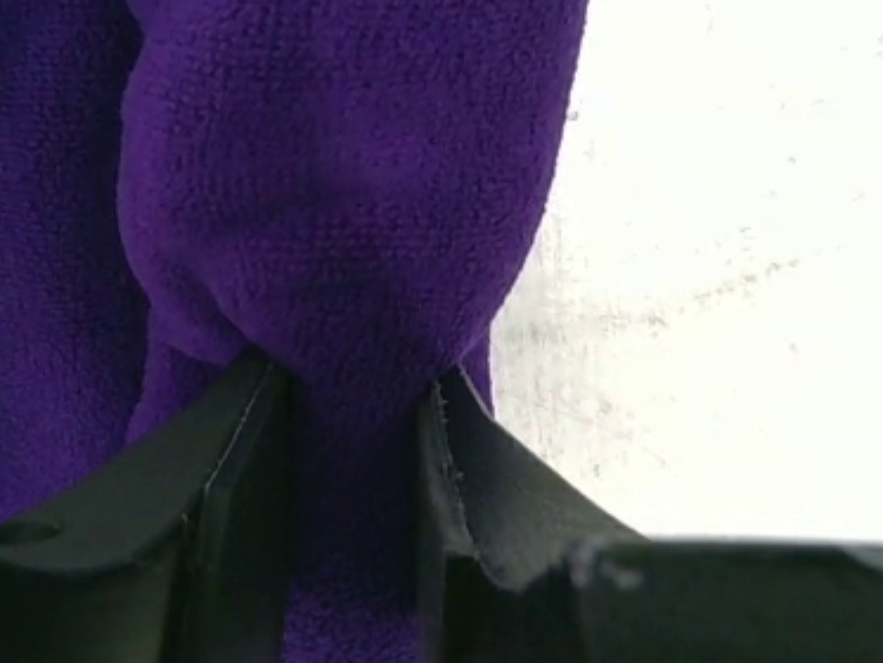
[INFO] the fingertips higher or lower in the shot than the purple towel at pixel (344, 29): lower
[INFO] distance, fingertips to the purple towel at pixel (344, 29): 2.3 inches
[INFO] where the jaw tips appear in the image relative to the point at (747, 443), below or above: above
